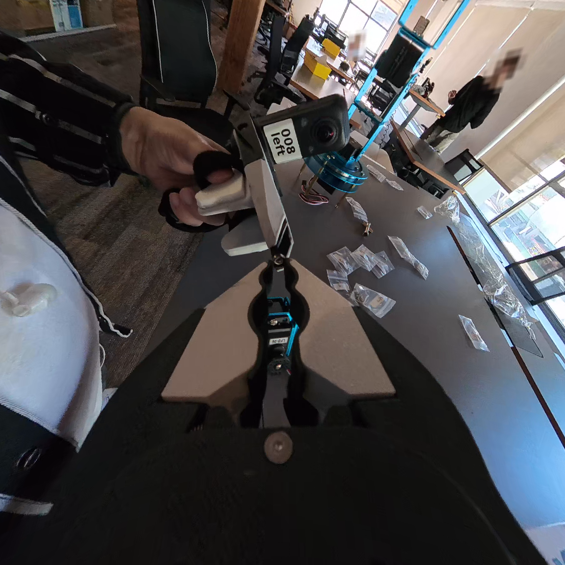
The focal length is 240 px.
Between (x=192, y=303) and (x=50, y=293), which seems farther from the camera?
(x=192, y=303)

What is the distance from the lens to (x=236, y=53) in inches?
110.63

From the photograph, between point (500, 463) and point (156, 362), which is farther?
point (500, 463)

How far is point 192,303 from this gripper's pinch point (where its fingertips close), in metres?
0.115

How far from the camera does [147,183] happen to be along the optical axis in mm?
1706

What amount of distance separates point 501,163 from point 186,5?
15.944ft

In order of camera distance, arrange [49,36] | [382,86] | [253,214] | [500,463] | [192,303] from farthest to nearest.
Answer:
[49,36] > [382,86] > [500,463] > [192,303] > [253,214]

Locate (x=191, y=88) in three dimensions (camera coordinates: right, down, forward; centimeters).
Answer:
(-59.6, -126.6, 154.6)

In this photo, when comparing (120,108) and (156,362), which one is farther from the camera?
(120,108)

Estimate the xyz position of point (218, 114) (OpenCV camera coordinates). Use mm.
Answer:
(-472, -1247, 1758)

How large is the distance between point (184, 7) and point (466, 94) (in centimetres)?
361.7

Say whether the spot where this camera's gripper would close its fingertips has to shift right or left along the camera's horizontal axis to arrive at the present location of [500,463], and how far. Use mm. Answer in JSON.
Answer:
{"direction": "right", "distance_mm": 259}

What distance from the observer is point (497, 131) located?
395.2cm

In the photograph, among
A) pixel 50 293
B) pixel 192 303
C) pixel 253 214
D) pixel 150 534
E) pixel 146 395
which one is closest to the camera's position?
pixel 150 534

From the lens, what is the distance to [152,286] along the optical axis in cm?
130.5

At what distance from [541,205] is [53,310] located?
4989mm

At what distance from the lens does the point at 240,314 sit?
9.2 cm

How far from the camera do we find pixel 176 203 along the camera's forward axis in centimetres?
20.9

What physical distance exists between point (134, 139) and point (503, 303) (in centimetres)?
73.8

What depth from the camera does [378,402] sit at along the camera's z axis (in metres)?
0.063

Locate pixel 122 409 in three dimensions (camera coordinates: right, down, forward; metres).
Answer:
(-0.041, 0.033, 0.061)

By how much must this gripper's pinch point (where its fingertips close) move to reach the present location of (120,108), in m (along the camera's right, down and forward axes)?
(-0.149, -0.150, 0.068)

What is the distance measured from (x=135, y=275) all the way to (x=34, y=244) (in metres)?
1.342

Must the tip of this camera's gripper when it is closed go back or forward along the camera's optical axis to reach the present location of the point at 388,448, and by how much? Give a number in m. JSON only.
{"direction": "back", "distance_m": 0.103}

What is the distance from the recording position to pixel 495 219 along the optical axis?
12.195 ft

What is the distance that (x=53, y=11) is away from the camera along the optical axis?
6.953 feet

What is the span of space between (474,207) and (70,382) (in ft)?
18.134
